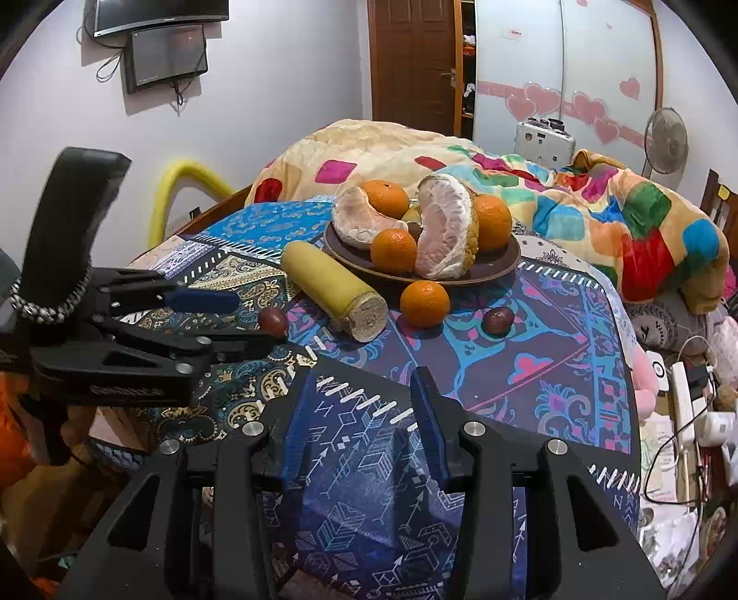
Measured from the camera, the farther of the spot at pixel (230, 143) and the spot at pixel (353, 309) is the spot at pixel (230, 143).
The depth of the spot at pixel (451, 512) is 10 cm.
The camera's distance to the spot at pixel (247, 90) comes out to 117 cm.
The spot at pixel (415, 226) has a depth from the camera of 24 cm.
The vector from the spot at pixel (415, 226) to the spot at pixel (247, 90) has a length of 162 cm.
